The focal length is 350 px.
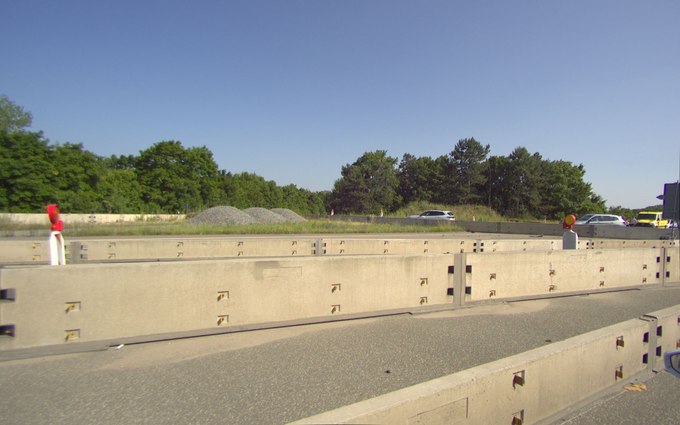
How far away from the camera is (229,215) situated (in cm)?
2318

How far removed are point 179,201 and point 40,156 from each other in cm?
1714

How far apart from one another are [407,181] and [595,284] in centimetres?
5390

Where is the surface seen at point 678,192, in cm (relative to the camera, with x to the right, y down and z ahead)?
(1915, -123, 1990)

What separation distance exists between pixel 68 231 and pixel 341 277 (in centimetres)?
1621

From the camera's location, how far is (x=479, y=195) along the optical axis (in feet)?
165

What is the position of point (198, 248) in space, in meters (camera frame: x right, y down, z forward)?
(-3.78, 0.83, 9.13)

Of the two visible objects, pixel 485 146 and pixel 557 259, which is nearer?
pixel 557 259

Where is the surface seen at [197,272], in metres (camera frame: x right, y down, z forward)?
(-1.72, 0.65, 4.12)

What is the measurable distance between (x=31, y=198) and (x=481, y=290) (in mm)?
41454

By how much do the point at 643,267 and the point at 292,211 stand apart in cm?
2299

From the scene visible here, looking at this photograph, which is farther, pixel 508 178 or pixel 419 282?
pixel 508 178

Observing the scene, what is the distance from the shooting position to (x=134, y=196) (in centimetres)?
4706

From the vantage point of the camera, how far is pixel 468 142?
170ft

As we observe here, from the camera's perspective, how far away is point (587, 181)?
55.1m

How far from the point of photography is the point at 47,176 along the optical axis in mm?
34364

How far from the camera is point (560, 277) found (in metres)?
6.78

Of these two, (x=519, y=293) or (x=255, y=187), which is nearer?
(x=519, y=293)

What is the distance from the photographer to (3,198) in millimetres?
31577

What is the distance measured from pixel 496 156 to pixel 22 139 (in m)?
58.3

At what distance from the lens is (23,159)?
32.1 meters

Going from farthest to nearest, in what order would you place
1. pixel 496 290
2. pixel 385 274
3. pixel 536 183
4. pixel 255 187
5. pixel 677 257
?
pixel 255 187, pixel 536 183, pixel 677 257, pixel 496 290, pixel 385 274

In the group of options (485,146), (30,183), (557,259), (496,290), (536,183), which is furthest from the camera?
(485,146)
